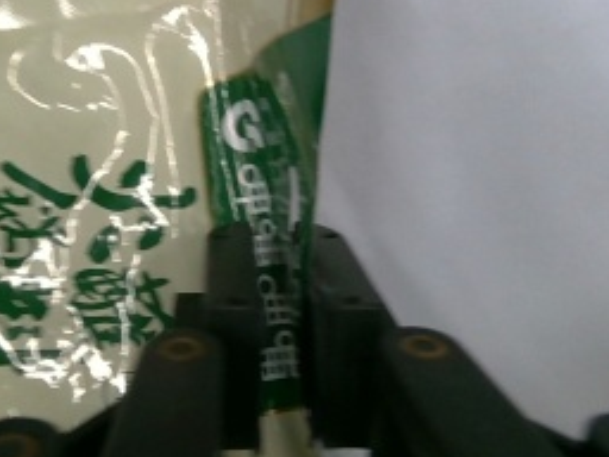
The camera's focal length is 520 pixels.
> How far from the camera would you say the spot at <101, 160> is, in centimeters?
9.1 cm
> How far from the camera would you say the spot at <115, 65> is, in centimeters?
9.2 cm
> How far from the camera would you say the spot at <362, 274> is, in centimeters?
8.5 cm
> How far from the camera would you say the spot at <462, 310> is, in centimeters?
11.8 cm
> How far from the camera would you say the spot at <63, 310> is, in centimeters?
9.0 cm
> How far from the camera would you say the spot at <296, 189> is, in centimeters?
9.7 cm
